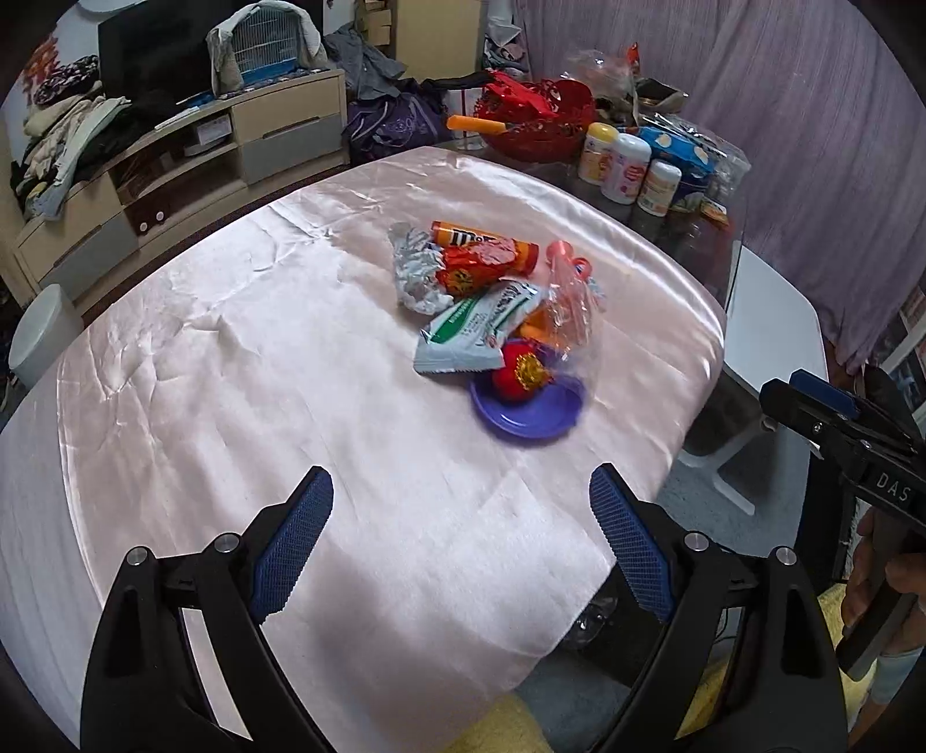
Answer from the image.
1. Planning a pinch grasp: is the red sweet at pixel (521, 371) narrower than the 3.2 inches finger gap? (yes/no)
Yes.
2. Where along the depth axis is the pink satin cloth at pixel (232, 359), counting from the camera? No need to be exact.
24 centimeters.
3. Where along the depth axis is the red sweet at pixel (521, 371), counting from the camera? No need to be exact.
22 centimeters.
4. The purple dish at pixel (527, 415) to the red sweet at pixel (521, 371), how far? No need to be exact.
3 centimeters.
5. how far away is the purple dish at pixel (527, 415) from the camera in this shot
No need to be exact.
23 centimeters.
